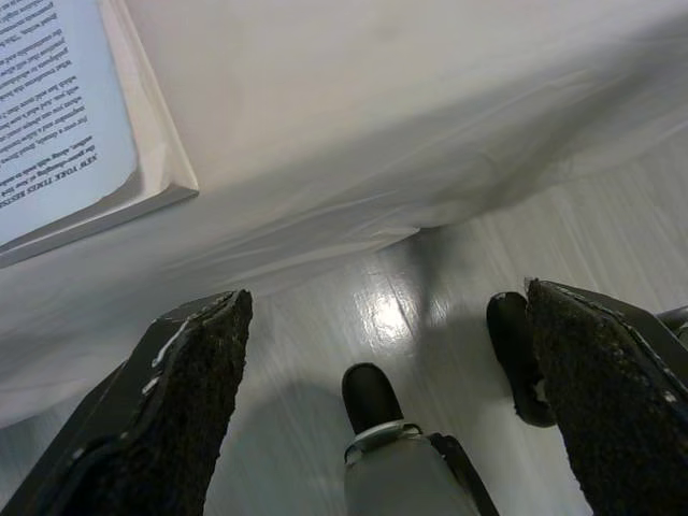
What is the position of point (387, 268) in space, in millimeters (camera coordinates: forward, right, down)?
(646, 60, 15)

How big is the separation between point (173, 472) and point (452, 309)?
61.1 centimetres

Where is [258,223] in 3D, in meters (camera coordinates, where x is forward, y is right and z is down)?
(0.228, -0.046, -0.018)

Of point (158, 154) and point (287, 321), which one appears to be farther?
point (287, 321)

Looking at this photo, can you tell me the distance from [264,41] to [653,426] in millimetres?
199

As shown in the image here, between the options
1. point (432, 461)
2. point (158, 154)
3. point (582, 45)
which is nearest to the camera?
point (158, 154)

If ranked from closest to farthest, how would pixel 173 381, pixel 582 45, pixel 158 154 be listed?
pixel 173 381 → pixel 158 154 → pixel 582 45

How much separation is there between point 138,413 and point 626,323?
79 millimetres

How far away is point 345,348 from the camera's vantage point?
2.107 feet

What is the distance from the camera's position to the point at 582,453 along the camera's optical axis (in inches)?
3.14

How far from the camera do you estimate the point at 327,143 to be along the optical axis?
8.07 inches

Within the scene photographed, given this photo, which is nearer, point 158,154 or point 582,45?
point 158,154

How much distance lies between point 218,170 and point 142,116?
3.9 centimetres

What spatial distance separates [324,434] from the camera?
2.075ft

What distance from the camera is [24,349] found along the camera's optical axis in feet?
0.785

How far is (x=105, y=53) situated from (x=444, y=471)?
26.7 cm

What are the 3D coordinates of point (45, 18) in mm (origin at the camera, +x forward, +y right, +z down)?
(160, -111, -88)

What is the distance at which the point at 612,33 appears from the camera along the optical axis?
22.5cm

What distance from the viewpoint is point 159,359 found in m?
0.069

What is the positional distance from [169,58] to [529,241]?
22.68 inches

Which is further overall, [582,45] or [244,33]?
[582,45]

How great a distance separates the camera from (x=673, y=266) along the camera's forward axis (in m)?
0.649

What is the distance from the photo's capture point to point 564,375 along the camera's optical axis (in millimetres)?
87
